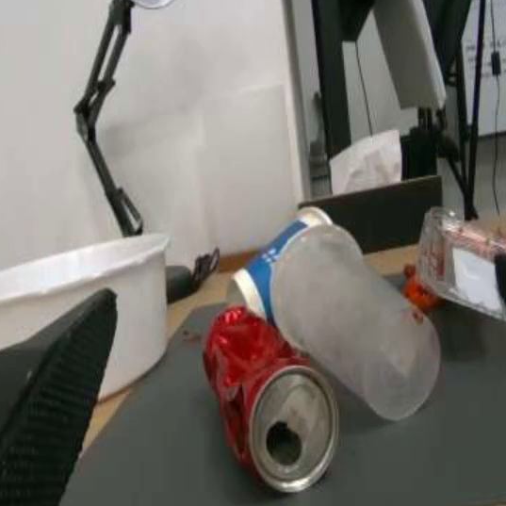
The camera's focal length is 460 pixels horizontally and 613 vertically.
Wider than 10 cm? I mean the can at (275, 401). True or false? False.
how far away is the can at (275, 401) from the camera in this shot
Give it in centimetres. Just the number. 25.0
